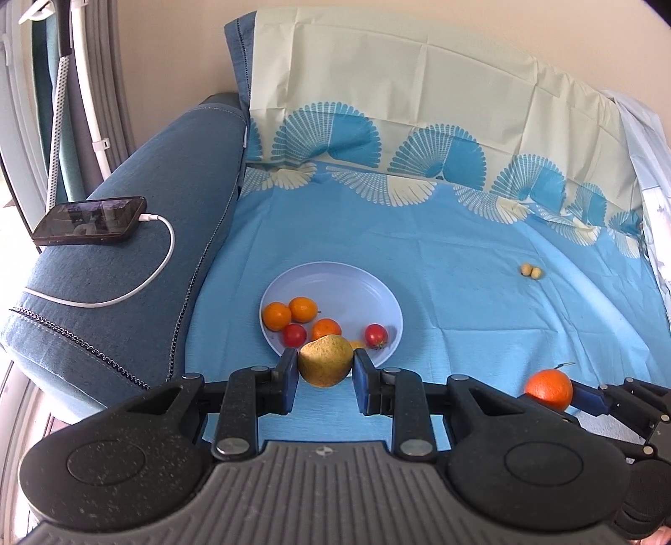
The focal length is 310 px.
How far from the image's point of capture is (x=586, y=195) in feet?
2.37

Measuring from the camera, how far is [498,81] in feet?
1.89

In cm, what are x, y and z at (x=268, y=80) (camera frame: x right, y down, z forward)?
(-13.4, -45.1, 59.2)

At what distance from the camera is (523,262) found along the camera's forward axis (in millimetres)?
585

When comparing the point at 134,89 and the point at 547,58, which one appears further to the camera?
the point at 134,89

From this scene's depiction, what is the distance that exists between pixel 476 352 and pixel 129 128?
114.9cm

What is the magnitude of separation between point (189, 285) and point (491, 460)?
0.42 m

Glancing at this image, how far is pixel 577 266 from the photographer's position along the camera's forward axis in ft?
1.96

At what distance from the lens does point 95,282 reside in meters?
0.25

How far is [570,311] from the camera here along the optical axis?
0.50m

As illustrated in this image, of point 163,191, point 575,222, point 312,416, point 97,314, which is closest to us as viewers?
point 97,314

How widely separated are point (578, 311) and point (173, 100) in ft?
4.01

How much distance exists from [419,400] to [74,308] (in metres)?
0.30

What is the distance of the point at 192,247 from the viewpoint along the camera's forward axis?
41.6cm

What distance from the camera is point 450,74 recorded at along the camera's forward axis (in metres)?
0.58

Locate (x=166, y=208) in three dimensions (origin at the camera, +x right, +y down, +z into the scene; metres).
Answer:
(-0.213, -0.095, 0.367)

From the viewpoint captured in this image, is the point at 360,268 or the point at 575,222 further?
the point at 575,222
